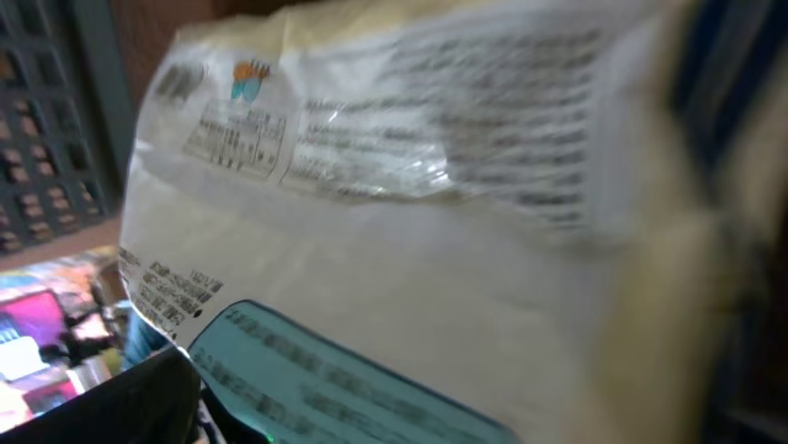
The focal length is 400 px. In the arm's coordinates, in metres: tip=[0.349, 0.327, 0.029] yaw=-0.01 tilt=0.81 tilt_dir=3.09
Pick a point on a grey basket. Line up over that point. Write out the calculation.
Grey basket: at (62, 162)
Going straight down, the gripper lands at: (474, 310)
Offset right in the image: about -0.387 m
Offset up in the image: about -0.018 m, after correcting for the viewing angle (in raw pixels, the point is above the landing spot)
Image right, in the arm's axes = (cos(yaw), sin(yaw)) = (cos(-0.01), sin(-0.01)) = (1.000, -0.010)
Image up, in the arm's axes = (-sin(yaw), cos(yaw)) = (0.010, 1.000)
Move = offset right * image right + offset up * image up = -0.387 * (1.000, -0.010) + (-0.018) * (0.010, 1.000) = (-0.387, -0.014) m
New position = tip + move = (0.349, 0.327) + (-0.387, -0.014) = (-0.038, 0.313) m
Distance to move = sqrt((-0.387)^2 + (-0.014)^2) = 0.387 m
Lined up before the move (within 0.02 m)? 0.387 >= 0.02, so no
